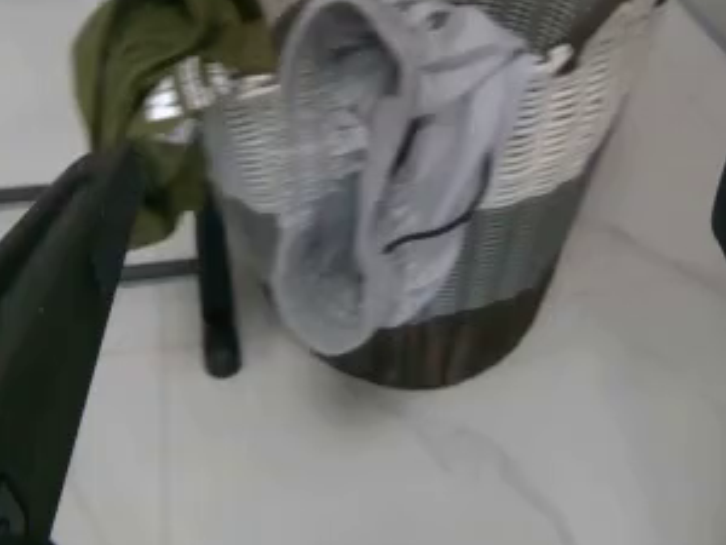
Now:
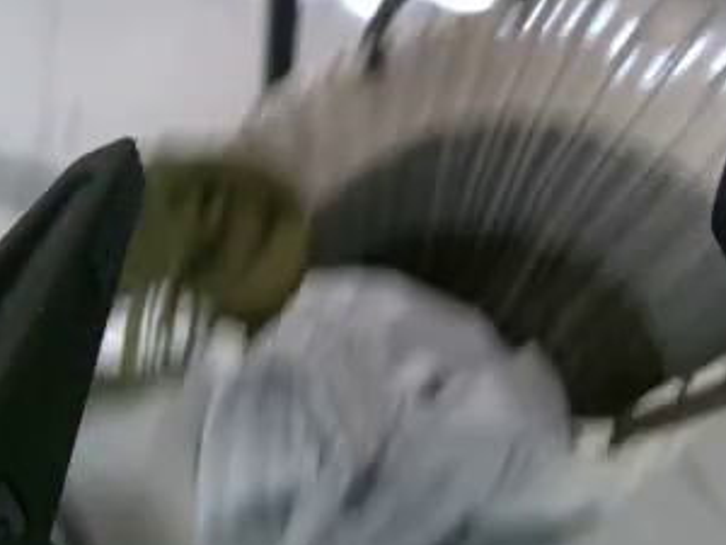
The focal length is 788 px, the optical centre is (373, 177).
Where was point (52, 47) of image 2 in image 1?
out of view
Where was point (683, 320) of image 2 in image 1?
hidden
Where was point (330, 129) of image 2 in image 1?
out of view
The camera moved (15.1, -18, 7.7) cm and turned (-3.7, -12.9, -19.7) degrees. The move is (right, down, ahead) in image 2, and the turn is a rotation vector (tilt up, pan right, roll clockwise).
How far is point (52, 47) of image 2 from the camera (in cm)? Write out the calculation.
Same point in image 1: out of view, so can't triangulate
Depth ~ 112.1 cm
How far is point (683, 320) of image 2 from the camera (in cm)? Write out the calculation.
Same point in image 1: hidden, so can't triangulate
Depth ~ 75.2 cm
